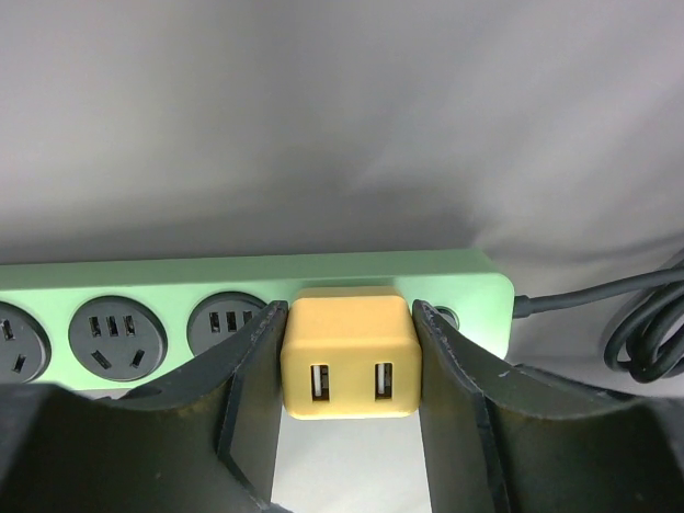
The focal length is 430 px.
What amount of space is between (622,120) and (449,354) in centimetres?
16.8

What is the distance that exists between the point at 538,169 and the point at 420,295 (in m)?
0.090

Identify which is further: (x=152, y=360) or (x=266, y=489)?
(x=152, y=360)

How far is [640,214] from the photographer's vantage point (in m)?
0.220

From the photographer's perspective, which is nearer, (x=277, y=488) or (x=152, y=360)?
(x=152, y=360)

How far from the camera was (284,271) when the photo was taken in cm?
16.9

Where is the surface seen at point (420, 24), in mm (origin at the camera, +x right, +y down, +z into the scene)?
(31, -91, 167)

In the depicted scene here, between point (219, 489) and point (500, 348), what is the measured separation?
13.9 centimetres

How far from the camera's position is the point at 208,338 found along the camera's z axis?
16.5cm

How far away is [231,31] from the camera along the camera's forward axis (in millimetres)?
160

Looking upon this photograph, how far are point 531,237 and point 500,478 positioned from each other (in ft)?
0.585

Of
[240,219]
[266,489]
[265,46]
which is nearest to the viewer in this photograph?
[266,489]

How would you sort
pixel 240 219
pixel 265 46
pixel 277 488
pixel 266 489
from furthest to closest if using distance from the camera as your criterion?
pixel 277 488
pixel 240 219
pixel 265 46
pixel 266 489

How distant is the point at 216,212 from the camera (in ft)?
0.629

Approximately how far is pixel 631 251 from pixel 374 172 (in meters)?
0.153

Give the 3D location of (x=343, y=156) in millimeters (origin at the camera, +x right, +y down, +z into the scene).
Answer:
(1, -44, 187)

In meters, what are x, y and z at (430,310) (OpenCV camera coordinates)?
(0.027, 0.017, 0.133)

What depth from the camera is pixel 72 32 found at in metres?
0.154

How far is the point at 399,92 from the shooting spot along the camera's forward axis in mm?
178

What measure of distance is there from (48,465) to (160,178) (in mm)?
162

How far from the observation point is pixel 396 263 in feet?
0.574

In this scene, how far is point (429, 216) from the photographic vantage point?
206mm

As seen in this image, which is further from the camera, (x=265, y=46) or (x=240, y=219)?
(x=240, y=219)
